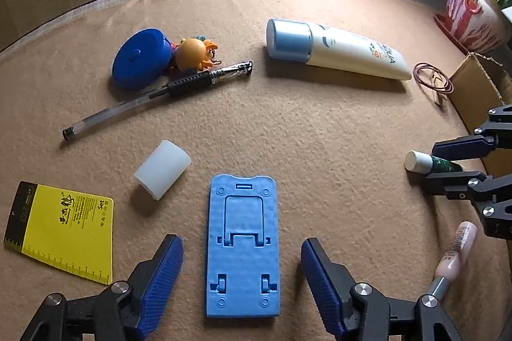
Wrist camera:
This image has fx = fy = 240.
I need the yellow card at the orange toy. Do I move it left or right in the picture?
Right.
Horizontal position check: is the blue cap at pixel 289,40 right or left of the green tube in the image?
Left.
At a 7 cm opening, is the flat blue phone stand at pixel 243,249 too wide for the gripper fingers? Answer yes or no.
No.
From what you can see on screen, is the blue round case at pixel 140,59 up or down from the yellow card?
Up.
If the blue round case at pixel 140,59 marks the destination, how far should the pen at pixel 188,83 travel left/right, up/down and forward/back as the camera sees it? Give it in cm.
3.7 cm to the left / 2.0 cm up / 0.9 cm back.
